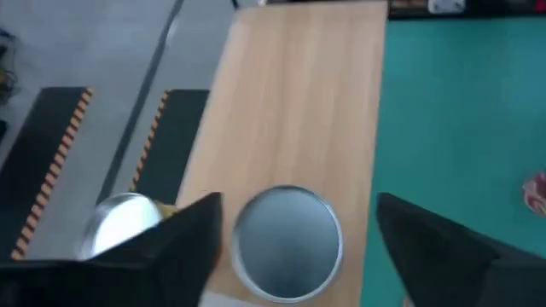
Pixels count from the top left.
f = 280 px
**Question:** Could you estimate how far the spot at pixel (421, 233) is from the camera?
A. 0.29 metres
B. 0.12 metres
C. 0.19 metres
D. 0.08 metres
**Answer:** D

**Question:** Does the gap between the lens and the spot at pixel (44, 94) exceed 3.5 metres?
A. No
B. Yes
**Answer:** A

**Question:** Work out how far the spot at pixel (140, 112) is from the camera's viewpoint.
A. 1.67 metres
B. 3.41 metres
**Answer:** A

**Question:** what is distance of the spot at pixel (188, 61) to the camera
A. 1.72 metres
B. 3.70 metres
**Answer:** A

